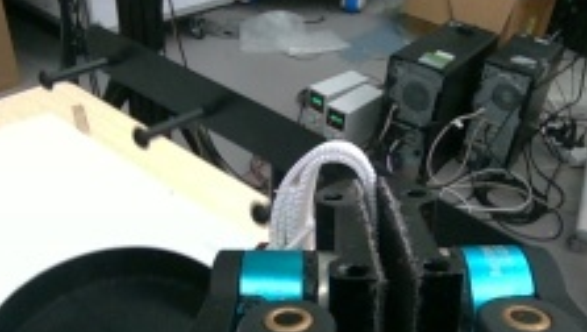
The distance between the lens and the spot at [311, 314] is 6.7 cm.
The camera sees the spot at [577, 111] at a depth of 212.1 cm.
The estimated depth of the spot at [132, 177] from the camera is 52.0 cm.
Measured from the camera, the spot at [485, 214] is 159.3 cm away.
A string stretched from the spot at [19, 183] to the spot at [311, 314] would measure 49.8 cm.
